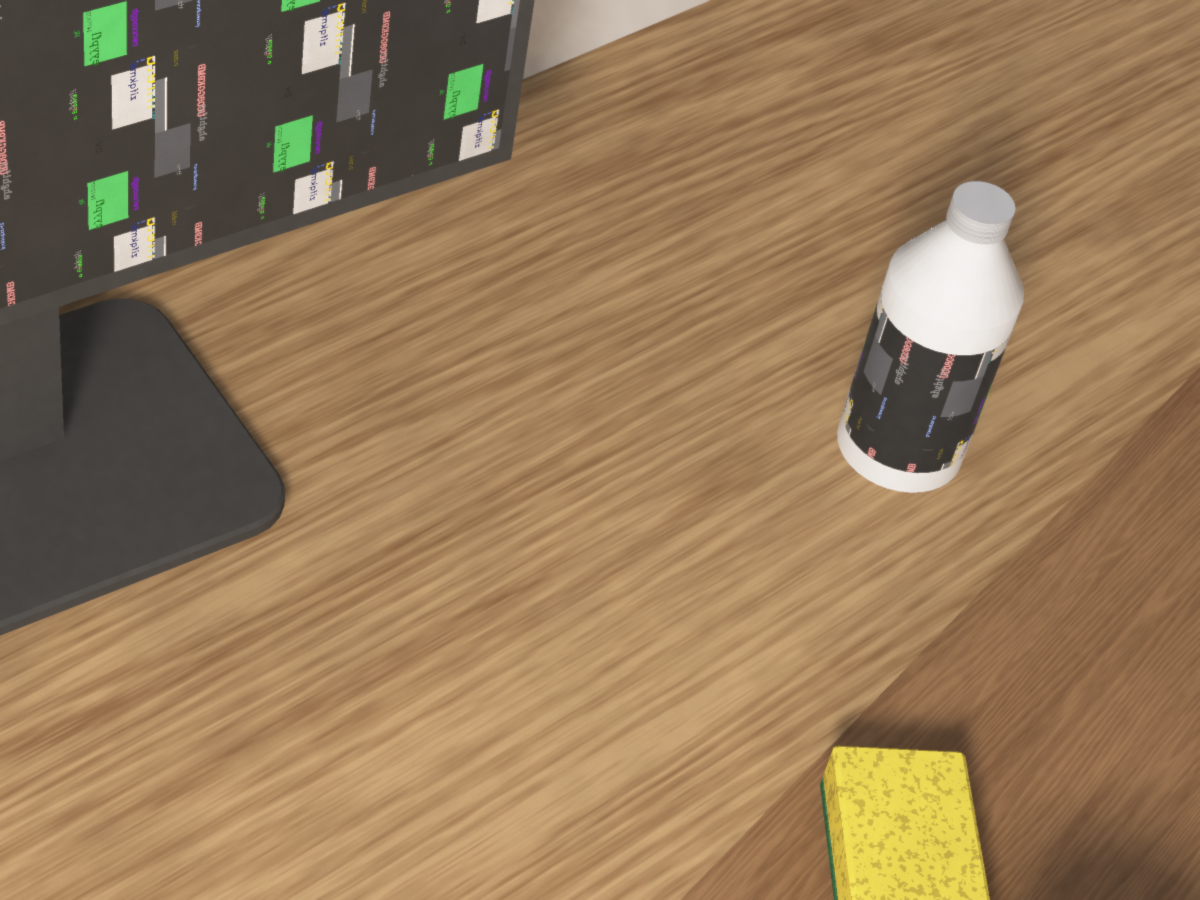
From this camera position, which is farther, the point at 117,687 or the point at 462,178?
the point at 462,178

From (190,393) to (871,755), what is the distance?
384mm

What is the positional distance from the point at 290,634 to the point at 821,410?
0.318 m

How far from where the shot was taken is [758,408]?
1.231m

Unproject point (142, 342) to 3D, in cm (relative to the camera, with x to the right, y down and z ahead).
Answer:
(-23.2, -5.4, 118.7)

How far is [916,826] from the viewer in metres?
1.028

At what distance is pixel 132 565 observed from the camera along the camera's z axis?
109.1cm

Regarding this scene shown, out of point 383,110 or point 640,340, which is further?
point 640,340

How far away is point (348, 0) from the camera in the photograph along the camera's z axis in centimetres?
102.8

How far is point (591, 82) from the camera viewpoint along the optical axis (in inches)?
54.90

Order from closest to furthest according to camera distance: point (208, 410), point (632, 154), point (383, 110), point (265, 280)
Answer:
point (383, 110), point (208, 410), point (265, 280), point (632, 154)

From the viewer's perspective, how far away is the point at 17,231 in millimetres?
1010

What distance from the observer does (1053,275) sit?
1.336 metres

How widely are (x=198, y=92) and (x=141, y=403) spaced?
7.98 inches

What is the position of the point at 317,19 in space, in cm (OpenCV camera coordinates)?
(-12.4, -18.8, 102.5)

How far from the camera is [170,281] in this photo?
1.233 metres

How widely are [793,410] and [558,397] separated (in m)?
0.125

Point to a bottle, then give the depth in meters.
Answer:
(934, 346), 1.130 meters
